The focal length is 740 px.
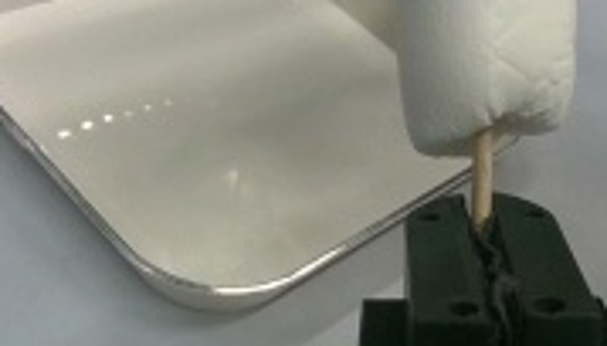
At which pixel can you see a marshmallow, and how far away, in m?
[490,32], 0.099 m

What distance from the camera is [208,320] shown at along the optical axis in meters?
0.192

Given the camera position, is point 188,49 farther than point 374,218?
Yes

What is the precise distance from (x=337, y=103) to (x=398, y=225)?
0.056 metres

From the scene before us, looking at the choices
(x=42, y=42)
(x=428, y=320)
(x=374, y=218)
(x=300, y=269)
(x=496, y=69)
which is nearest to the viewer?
(x=428, y=320)

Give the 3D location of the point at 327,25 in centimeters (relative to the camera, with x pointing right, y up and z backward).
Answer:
(1.0, 5.7, -29.3)

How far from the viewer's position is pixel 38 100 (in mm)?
235

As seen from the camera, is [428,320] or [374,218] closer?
[428,320]

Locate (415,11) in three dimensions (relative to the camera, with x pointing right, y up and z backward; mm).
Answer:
(16, 23, -107)

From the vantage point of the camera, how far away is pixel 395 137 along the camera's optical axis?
25.4 cm

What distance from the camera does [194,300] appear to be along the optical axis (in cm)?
18.5

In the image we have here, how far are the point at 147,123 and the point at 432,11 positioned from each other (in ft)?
0.491

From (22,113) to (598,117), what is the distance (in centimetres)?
21.0

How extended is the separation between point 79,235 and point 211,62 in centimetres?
8.5

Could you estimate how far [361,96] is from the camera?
266 millimetres

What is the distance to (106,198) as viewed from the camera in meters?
0.214

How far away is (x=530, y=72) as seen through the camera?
101mm

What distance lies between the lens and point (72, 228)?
0.207 meters

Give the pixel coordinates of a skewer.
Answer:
[483, 178]
